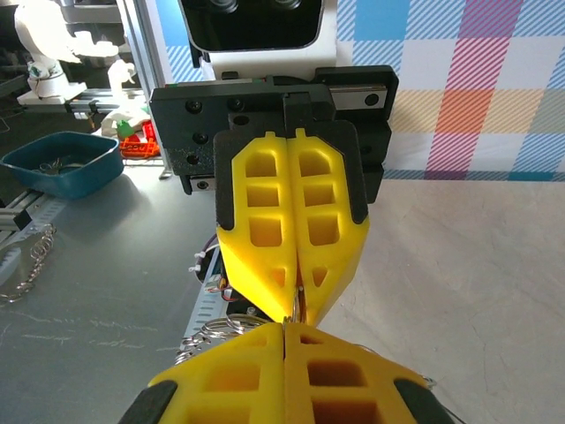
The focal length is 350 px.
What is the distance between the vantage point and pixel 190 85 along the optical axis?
0.447ft

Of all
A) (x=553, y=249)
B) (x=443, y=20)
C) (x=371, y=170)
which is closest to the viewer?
(x=371, y=170)

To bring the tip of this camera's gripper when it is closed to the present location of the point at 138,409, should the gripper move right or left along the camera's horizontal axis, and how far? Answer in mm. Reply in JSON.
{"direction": "left", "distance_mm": 24}

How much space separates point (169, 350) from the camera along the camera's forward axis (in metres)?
0.428

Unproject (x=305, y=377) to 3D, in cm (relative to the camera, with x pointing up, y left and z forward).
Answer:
(-3.1, -0.5, 6.5)

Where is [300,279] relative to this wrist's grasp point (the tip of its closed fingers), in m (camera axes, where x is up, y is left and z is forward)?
(0.014, -0.005, 0.016)

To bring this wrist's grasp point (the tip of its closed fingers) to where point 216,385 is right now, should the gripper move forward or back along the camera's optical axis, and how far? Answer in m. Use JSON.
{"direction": "back", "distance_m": 0.022}

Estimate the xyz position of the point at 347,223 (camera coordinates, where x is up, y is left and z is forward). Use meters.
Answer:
(-0.003, -0.022, 0.111)

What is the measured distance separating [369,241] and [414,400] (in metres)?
0.522

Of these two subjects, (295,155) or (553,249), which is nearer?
(295,155)

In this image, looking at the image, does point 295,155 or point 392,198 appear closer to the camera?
point 295,155

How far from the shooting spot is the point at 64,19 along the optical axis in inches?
30.03

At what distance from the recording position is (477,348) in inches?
16.09

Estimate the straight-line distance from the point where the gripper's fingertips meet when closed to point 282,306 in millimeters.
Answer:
14

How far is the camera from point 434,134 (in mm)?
697

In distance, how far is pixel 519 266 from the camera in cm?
50.5

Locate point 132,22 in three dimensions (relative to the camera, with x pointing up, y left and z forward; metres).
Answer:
(0.338, 0.258, 0.609)

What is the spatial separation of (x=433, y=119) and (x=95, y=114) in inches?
39.21

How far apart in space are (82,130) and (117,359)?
0.946m

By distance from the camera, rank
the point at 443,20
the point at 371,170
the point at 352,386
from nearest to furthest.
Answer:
the point at 352,386 → the point at 371,170 → the point at 443,20

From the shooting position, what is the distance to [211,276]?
20.69 inches

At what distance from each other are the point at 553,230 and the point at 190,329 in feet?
1.921

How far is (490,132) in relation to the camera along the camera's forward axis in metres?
0.681

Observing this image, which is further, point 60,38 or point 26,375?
point 60,38

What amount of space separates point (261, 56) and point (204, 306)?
402 mm

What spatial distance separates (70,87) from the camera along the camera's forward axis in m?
1.129

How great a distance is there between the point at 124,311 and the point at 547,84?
2.625ft
